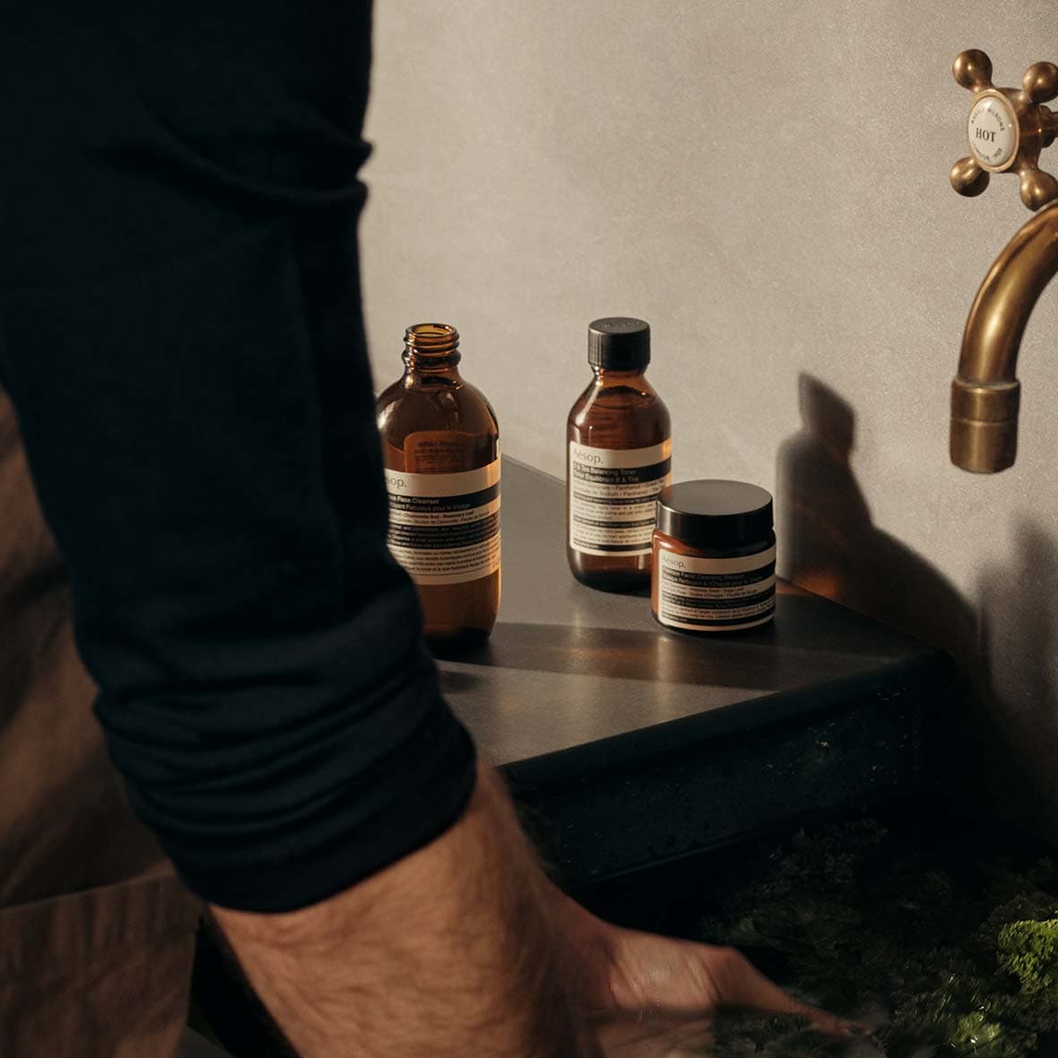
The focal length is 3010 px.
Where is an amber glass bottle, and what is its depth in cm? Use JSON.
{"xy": [441, 486], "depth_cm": 143.7}
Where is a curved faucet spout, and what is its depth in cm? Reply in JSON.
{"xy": [1044, 259], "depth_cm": 107.2}
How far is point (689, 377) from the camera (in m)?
1.61
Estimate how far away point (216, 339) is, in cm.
83.3
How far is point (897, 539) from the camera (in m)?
1.50
